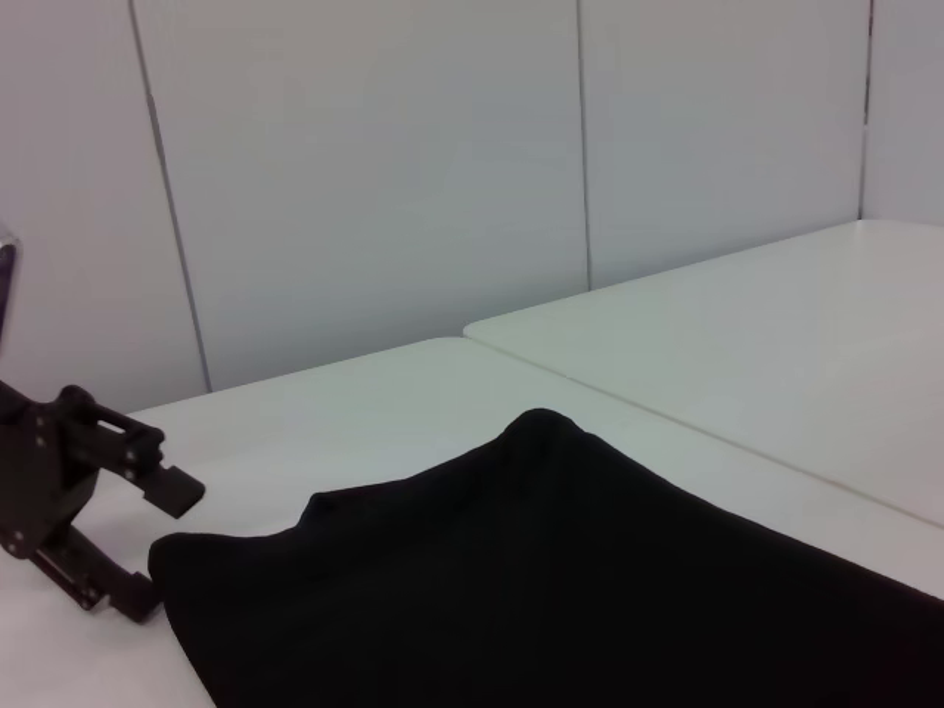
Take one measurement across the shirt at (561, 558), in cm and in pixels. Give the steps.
Actual span ≈ 33.4 cm
Endpoints: (149, 558), (841, 558)
Apparent span = 841 - 149 = 692 px
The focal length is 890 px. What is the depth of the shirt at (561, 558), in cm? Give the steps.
Depth = focal length · actual span / apparent span = 890 · 33.4 / 692 = 43.0 cm
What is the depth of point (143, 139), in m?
0.70
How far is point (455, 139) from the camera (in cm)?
81.8
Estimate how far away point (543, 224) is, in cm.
88.6
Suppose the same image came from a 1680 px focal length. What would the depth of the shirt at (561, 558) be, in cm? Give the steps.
Depth = focal length · actual span / apparent span = 1680 · 33.4 / 692 = 81.1 cm
